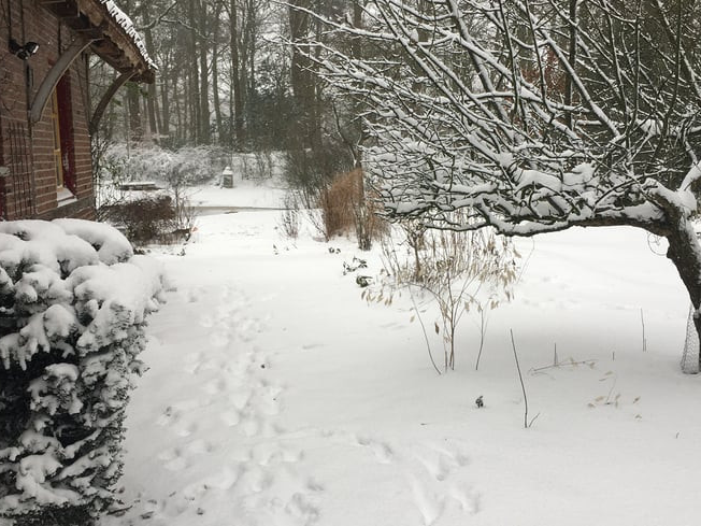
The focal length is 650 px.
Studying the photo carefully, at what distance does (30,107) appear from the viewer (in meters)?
6.09

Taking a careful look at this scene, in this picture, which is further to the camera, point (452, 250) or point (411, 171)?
point (452, 250)

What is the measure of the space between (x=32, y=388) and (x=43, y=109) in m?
4.60

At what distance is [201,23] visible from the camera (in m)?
30.2

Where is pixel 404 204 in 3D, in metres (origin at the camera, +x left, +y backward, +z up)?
(-0.33, -3.88, 0.35)

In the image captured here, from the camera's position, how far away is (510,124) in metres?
3.64

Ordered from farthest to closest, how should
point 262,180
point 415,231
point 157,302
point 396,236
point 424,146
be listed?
point 262,180 > point 396,236 > point 415,231 > point 424,146 > point 157,302

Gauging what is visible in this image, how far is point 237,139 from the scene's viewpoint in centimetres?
3071

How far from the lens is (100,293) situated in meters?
2.33

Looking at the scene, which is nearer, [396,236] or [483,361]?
[483,361]

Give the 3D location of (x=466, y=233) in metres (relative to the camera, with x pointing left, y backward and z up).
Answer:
(-1.30, -7.28, 0.33)

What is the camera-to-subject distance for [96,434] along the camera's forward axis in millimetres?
2410

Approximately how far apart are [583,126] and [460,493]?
10.3 ft

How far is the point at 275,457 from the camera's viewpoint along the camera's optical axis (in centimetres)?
323

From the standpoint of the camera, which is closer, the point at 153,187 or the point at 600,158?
the point at 600,158

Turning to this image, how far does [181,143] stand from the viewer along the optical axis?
30755 millimetres

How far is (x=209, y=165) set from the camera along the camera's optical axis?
94.7 feet

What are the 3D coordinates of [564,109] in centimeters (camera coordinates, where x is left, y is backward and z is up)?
(-115, -347, 82)

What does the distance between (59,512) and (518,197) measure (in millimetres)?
2702

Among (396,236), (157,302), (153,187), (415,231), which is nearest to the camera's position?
(157,302)

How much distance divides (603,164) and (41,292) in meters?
2.58

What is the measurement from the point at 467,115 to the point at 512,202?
0.70 meters

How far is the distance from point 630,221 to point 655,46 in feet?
3.31
